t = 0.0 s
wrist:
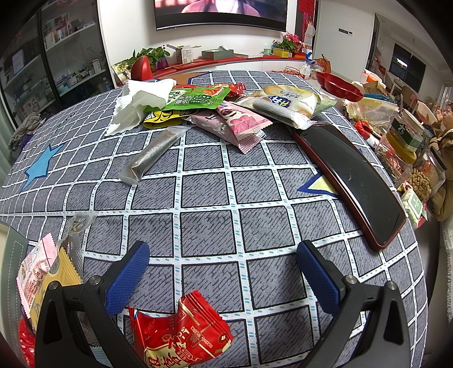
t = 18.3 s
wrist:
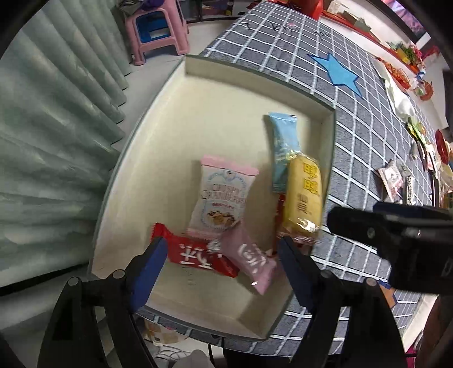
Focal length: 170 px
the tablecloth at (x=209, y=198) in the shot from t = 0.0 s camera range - 13.0 cm
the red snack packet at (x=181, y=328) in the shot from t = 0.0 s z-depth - 6.8 cm
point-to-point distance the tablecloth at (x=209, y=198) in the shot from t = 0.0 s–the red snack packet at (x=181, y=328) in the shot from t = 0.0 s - 9.1 cm
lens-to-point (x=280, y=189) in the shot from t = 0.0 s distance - 13.4 cm
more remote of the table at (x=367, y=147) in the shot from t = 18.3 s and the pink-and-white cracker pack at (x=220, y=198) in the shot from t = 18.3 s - the table
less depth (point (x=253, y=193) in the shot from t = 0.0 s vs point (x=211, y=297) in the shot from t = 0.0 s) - point (x=211, y=297) in the shot from t = 0.0 s
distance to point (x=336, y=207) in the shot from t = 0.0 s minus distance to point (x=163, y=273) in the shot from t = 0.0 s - 2.4 cm
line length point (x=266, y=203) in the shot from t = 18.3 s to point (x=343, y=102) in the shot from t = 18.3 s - 23.1 cm
